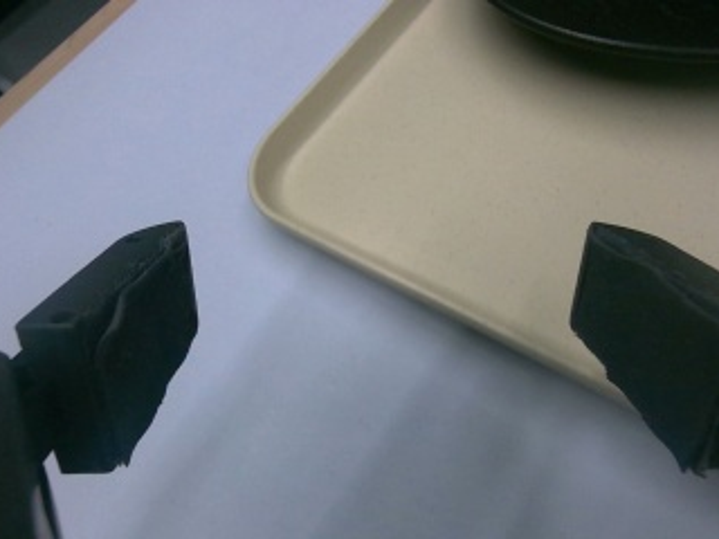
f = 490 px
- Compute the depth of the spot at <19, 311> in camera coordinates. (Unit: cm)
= 20.6
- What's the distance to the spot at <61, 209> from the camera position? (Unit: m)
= 0.239
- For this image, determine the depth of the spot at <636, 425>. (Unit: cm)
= 11.5
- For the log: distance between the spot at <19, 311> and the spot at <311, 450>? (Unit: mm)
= 154
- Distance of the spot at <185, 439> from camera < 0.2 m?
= Yes.
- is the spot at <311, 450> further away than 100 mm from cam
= Yes.
